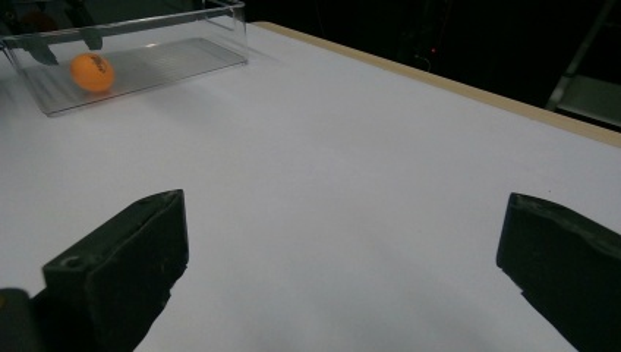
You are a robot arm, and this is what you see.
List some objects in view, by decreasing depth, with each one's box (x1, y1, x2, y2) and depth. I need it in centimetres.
- clear plastic tray: [0, 0, 248, 116]; 36.5 cm
- orange ping pong ball: [70, 53, 114, 92]; 34.8 cm

